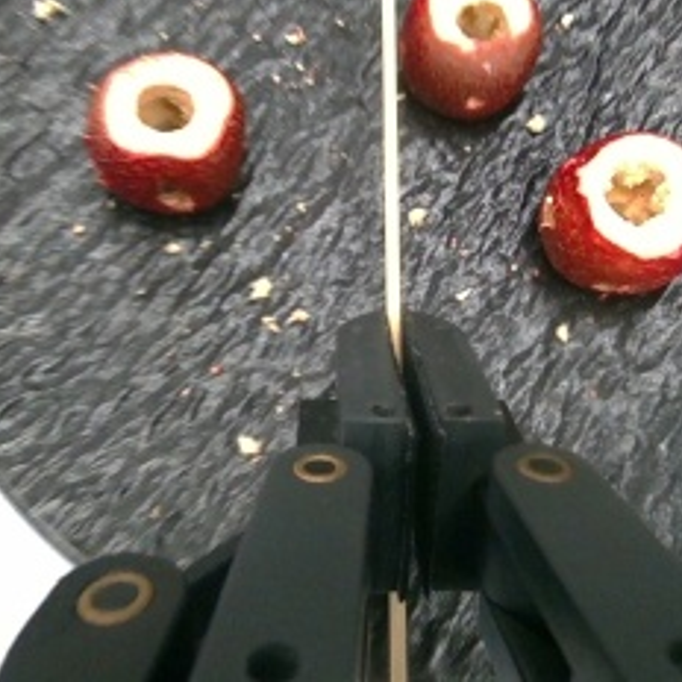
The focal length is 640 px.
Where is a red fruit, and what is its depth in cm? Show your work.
Pixel: (166, 116)
Edges: (166, 54), (166, 213)
Size in pixels = 213 - 54 = 159 px
Real size ≈ 3.0 cm
Distance from the camera = focal length * real size / size in pixels = 640 * 3.0 / 159 = 12.1 cm
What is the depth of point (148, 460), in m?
0.12
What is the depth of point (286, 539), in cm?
6.0
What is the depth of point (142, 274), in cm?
12.9
